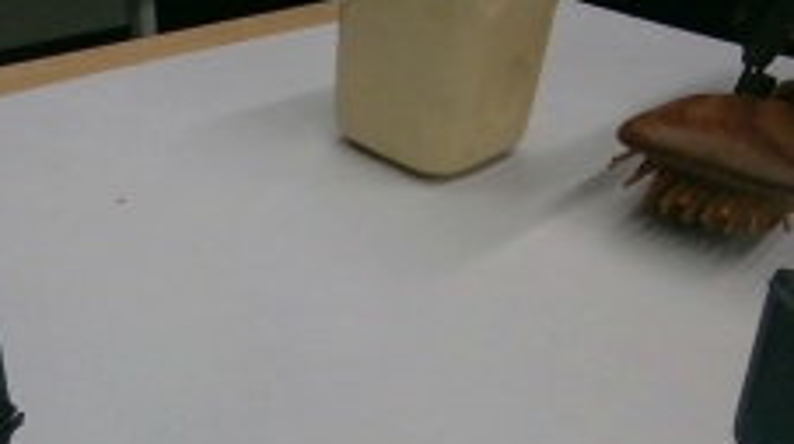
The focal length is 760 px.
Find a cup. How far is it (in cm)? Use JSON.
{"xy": [449, 36], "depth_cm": 32.4}
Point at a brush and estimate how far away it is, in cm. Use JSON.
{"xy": [732, 145], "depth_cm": 32.0}
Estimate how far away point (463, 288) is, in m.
0.301
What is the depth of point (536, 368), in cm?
26.4
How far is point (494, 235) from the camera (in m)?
0.335
